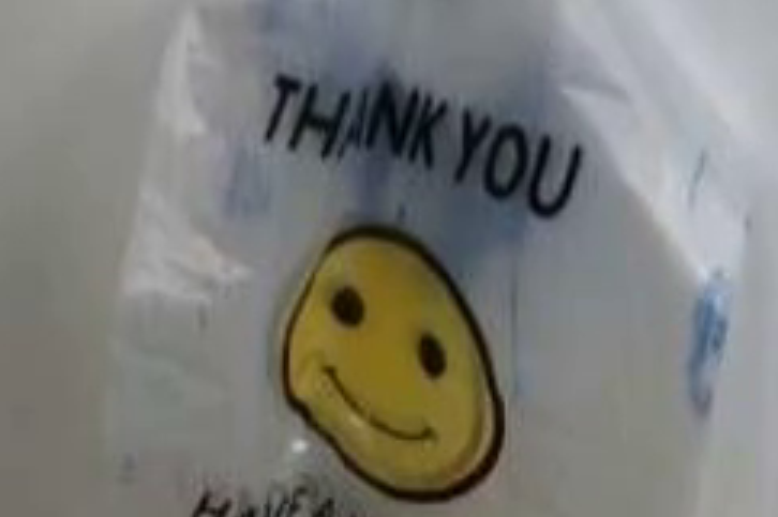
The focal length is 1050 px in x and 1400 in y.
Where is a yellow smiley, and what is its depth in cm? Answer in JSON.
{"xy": [380, 354], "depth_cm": 46.3}
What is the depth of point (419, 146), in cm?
45.9
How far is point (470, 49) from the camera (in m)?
0.437
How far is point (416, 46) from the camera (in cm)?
45.9
